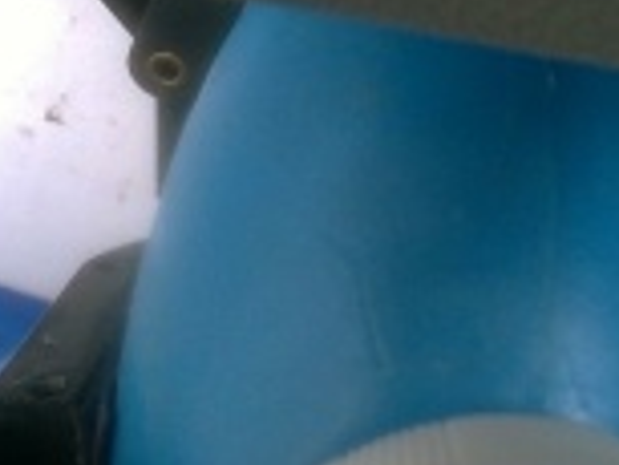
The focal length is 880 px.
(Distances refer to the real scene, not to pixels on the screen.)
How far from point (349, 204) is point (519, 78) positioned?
17 millimetres

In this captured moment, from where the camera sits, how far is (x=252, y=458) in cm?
6.9

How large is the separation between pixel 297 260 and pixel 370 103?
0.047 feet

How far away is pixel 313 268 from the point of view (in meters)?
0.070

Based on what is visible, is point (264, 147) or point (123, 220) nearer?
point (264, 147)

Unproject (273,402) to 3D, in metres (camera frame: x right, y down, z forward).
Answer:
(-0.003, 0.013, 0.069)

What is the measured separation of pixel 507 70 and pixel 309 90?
0.054ft

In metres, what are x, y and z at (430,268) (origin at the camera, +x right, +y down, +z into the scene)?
(0.009, 0.003, 0.068)

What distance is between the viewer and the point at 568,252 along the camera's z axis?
0.068m

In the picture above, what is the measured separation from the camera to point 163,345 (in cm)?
7.6

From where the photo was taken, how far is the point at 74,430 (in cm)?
7.5

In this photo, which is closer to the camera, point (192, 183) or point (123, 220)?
point (192, 183)

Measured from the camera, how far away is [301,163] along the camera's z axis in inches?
2.88

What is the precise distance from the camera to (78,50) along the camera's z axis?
35.9 cm

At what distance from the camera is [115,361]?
84 mm

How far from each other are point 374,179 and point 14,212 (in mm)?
334

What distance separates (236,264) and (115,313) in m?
0.023

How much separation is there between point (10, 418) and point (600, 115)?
5.6 cm

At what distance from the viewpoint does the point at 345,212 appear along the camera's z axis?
7.1 cm

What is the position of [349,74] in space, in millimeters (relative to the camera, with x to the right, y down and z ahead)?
(3, -13, 74)
